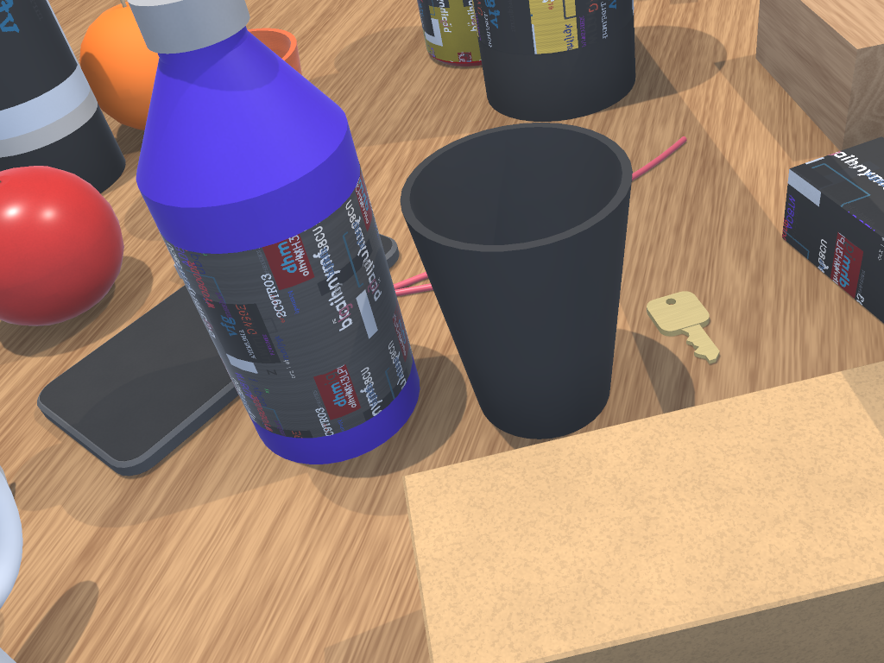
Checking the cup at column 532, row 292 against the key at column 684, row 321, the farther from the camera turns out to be the key.
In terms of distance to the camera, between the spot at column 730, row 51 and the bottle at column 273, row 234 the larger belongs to the spot at column 730, row 51.
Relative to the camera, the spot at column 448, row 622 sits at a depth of 7.3in.
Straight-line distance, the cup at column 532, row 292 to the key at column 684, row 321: 4.3in.
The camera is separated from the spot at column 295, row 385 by 11.2in.
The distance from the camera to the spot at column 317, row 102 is 9.9in.
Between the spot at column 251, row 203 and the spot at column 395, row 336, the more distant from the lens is the spot at column 395, row 336.
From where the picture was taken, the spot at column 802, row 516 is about 7.5in away.
